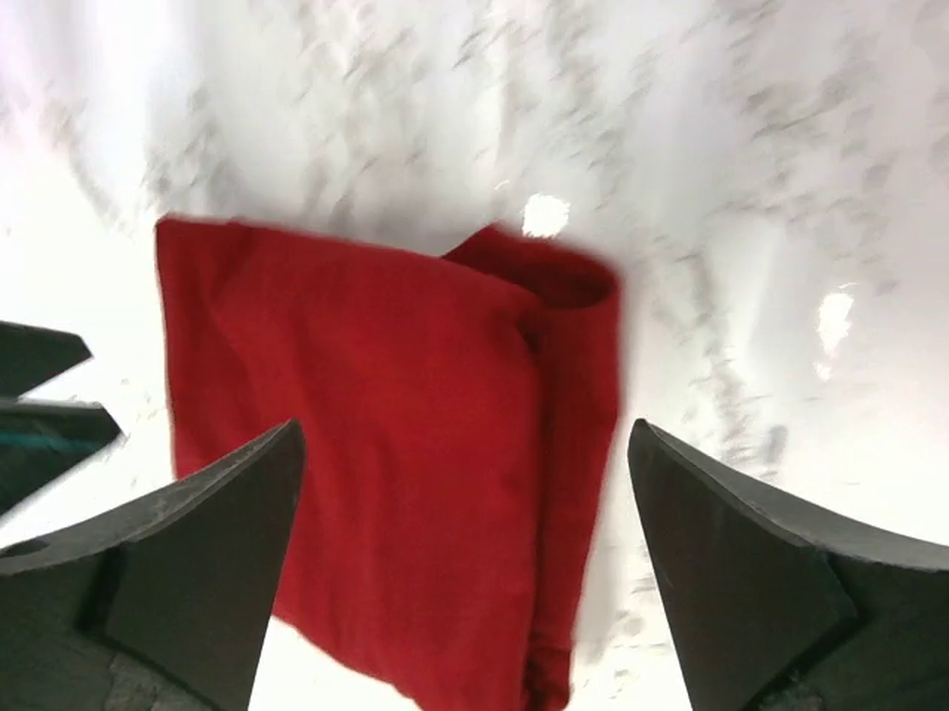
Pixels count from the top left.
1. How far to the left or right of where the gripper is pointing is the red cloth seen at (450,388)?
0.6 centimetres left, approximately.
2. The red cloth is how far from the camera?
I'd say 21.5 centimetres.
